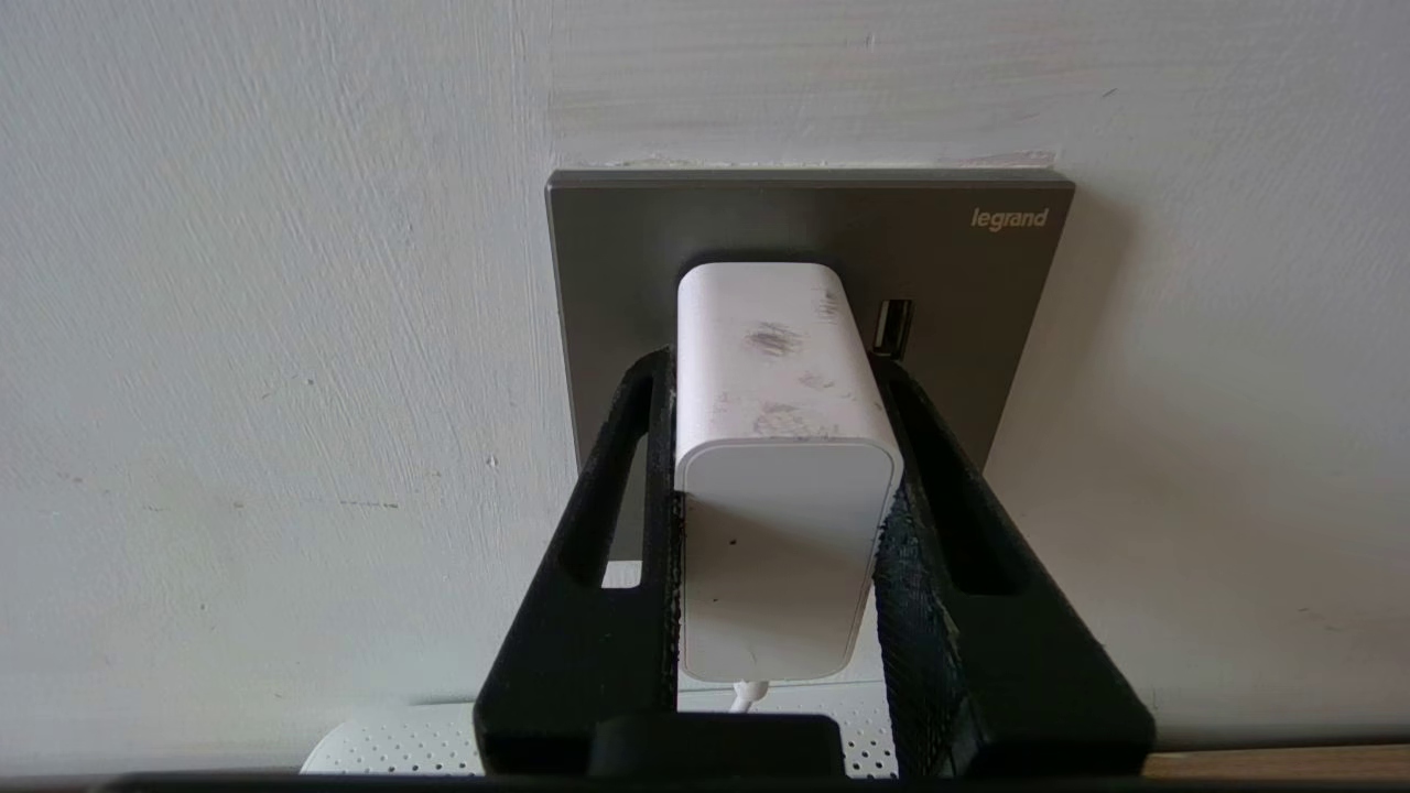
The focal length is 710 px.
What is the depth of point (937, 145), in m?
0.121
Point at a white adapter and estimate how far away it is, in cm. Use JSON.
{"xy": [781, 441], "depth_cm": 9.3}
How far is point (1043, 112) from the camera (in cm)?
11.8
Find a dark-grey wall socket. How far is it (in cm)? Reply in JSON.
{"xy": [617, 252], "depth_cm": 12.1}
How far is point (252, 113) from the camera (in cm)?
11.3
